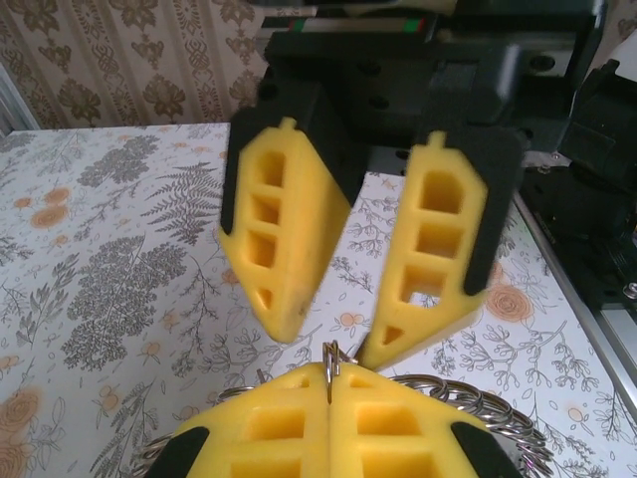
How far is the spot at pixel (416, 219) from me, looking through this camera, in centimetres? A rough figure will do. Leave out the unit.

10

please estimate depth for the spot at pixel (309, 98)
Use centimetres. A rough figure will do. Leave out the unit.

11

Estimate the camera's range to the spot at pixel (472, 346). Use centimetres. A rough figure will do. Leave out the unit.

31

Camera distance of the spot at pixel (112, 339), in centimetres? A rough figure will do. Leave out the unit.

32

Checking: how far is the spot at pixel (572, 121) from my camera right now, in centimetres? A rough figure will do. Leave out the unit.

31

